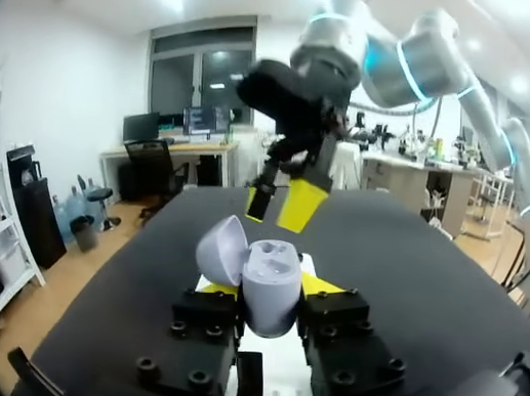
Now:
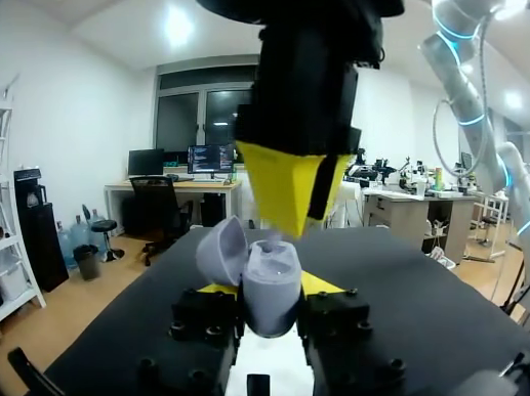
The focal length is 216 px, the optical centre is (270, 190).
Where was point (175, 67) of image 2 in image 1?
[170, 30]
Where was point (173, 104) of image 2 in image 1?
[168, 67]
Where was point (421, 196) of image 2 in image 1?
[421, 165]
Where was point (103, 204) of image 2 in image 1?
[98, 172]
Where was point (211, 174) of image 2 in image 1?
[207, 135]
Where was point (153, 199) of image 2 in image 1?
[148, 164]
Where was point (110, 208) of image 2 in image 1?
[105, 175]
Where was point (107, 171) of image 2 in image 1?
[101, 139]
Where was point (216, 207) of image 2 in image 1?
[213, 169]
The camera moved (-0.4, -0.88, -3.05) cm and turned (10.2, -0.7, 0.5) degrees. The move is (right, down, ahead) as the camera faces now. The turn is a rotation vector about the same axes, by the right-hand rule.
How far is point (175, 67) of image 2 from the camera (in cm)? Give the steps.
Match in image 1: (170, 30)
Lens distortion: too large to triangulate
Depth by eye ≈ 265.3 cm
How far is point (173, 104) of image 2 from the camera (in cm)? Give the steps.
Match in image 1: (168, 67)
Lens distortion: too large to triangulate
Depth by eye ≈ 286.8 cm
